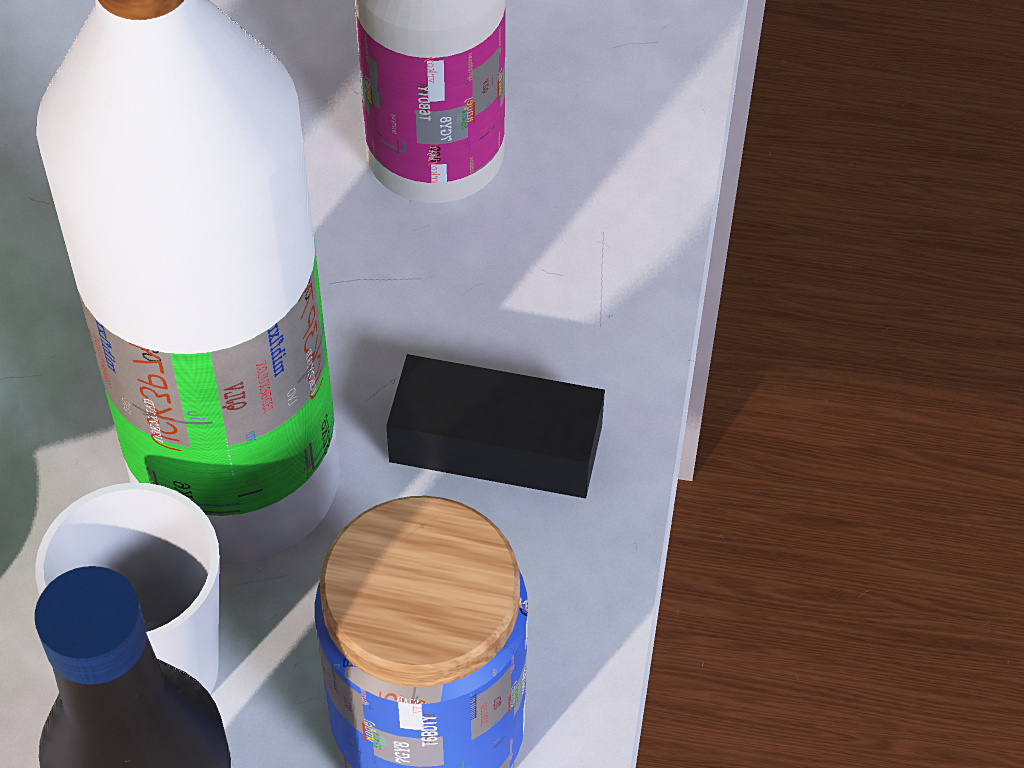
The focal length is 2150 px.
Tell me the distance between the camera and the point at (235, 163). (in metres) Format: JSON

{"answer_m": 0.697}

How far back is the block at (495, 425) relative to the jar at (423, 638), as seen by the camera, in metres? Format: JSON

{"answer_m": 0.159}

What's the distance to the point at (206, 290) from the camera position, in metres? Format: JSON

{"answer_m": 0.733}

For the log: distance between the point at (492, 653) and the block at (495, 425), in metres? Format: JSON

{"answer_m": 0.170}

